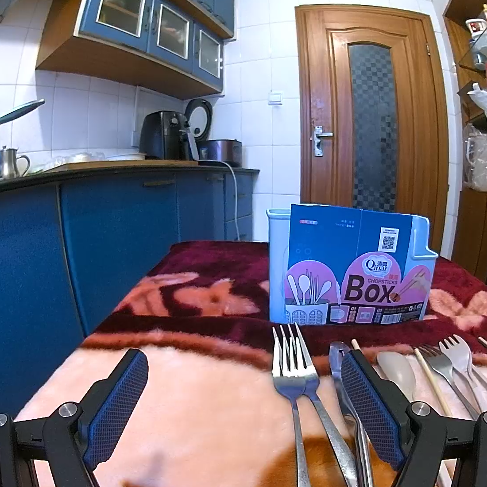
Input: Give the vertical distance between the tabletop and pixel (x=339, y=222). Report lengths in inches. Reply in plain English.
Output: Its height is 4.0 inches.
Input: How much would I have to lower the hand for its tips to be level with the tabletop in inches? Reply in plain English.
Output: The drop is 2.4 inches.
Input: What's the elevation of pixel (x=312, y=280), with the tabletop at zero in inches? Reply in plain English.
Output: It's 1.8 inches up.
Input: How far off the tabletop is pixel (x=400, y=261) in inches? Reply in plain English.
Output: Its height is 2.7 inches.
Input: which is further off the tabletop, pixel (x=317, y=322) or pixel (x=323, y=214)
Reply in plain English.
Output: It's pixel (x=323, y=214).
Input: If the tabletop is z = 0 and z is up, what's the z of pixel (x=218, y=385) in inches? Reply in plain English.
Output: Its height is 0.0 inches.
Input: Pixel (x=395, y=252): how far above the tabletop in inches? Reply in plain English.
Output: It's 3.0 inches up.
